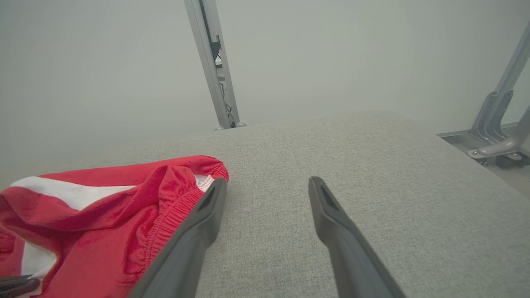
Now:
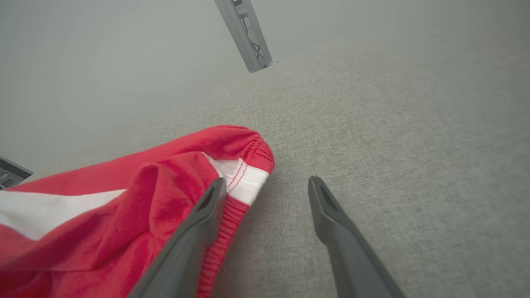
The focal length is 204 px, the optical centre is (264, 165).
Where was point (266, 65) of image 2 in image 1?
[234, 123]
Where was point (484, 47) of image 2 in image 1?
[350, 143]
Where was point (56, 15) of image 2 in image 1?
[65, 42]
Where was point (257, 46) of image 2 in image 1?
[230, 107]
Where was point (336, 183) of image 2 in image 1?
[261, 198]
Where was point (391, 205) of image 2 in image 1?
[284, 208]
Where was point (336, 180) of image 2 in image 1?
[261, 196]
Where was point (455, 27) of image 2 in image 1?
[342, 130]
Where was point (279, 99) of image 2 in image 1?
[239, 150]
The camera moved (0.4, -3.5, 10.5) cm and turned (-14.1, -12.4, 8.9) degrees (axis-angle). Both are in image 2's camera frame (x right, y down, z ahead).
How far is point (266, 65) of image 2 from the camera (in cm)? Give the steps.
Same point in image 1: (234, 123)
Lens distortion: small
With the camera's turn undone = (234, 123) rotated by (14.1, 12.4, -8.9) degrees = (267, 70)
Shift in y = 70 - 65 = 5 px, too small to triangulate
Depth by eye ≈ 57.5 cm
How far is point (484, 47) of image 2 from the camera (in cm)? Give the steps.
Same point in image 1: (350, 143)
Lens distortion: too large to triangulate
Depth by eye ≈ 15.2 cm
